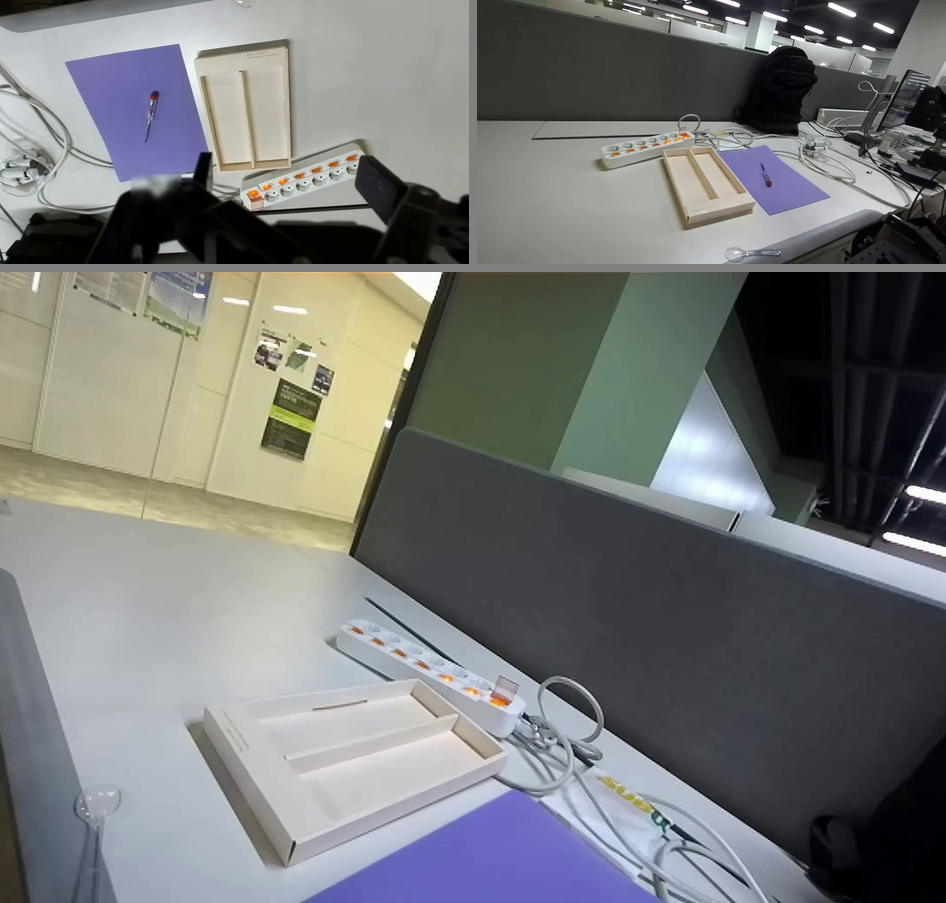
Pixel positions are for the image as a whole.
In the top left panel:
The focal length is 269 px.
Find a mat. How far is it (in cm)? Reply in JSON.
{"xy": [110, 80], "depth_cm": 59.8}
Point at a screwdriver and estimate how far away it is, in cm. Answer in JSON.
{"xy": [151, 109], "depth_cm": 62.5}
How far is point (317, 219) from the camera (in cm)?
78.0
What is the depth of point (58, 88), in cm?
61.5
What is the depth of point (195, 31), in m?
0.532
